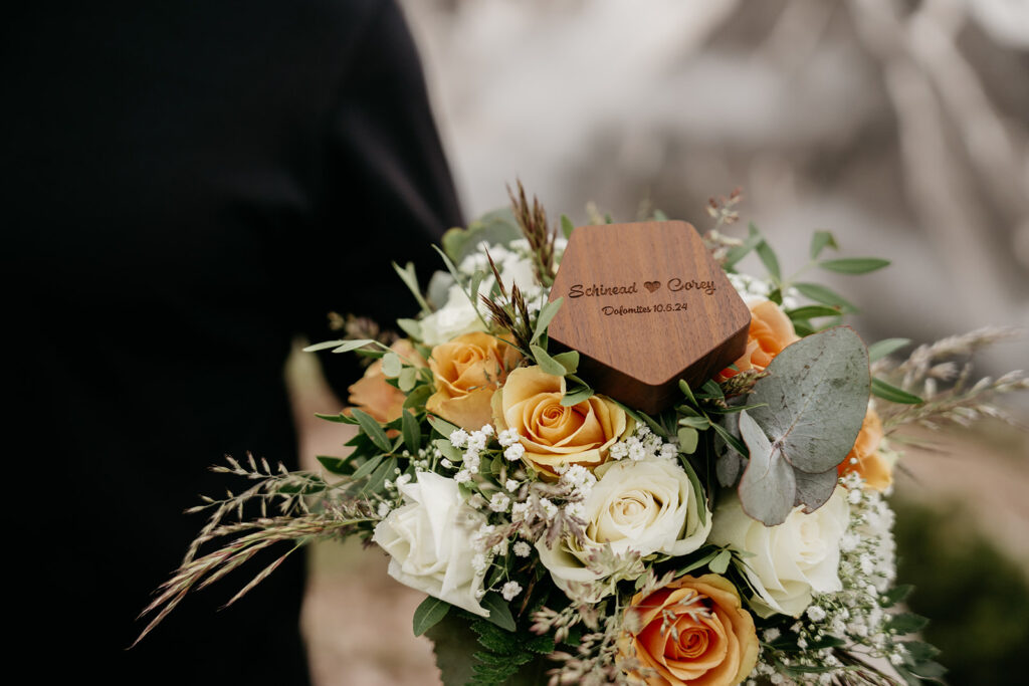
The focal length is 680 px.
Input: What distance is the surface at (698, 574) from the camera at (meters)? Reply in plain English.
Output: The depth of the surface at (698, 574) is 0.285 meters.
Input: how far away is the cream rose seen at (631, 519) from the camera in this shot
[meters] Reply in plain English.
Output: Looking through the camera, the cream rose seen at (631, 519) is about 0.260 meters away.
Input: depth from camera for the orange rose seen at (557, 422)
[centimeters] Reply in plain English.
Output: The estimated depth of the orange rose seen at (557, 422) from the camera is 26.9 centimeters.
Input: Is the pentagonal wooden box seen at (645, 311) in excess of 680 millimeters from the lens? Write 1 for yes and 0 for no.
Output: 0
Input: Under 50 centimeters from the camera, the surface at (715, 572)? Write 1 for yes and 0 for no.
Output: 1
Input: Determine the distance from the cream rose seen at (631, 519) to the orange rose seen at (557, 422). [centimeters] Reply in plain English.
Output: The 3D distance between the cream rose seen at (631, 519) and the orange rose seen at (557, 422) comes to 4.6 centimeters.
